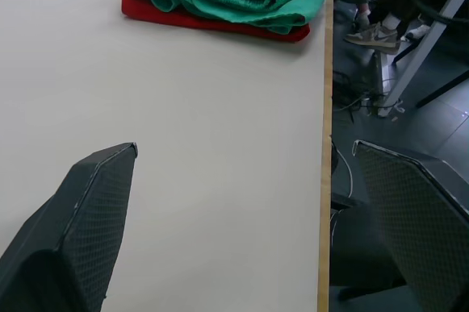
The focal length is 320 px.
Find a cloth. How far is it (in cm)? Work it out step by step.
Location: (138, 7)
Endpoints: (122, 2), (303, 37)
Apparent size = √((303 − 122)² + (37 − 2)²) = 184 px
Physical size ≈ 20.7 cm
Distance from the camera = focal length × physical size ÷ apparent size = 320 × 20.7 ÷ 184 = 36.0 cm
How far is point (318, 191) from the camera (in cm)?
22.0
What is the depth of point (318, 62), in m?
0.343
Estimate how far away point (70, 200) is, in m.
0.064
